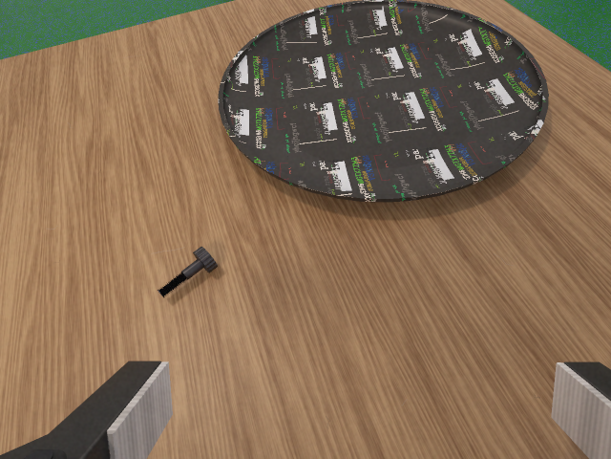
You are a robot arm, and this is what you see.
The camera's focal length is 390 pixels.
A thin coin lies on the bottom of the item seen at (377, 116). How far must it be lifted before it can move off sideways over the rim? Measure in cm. 1.4
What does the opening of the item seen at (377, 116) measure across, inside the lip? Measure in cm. 22.1
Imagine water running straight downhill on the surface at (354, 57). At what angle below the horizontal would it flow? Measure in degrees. 0
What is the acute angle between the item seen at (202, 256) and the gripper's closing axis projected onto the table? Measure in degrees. 44
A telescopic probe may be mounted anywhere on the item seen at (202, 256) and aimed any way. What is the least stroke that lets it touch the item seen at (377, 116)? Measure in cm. 6.0
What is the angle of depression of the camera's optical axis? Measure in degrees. 55
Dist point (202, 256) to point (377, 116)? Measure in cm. 15.8
